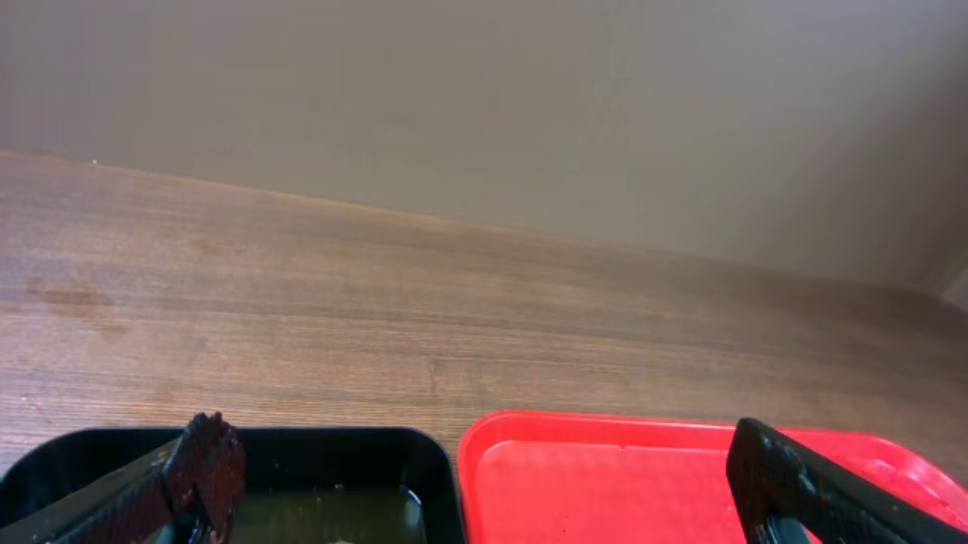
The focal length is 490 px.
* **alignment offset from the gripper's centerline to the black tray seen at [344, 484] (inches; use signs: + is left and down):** +3.0, +5.9
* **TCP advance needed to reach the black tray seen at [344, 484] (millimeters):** 118
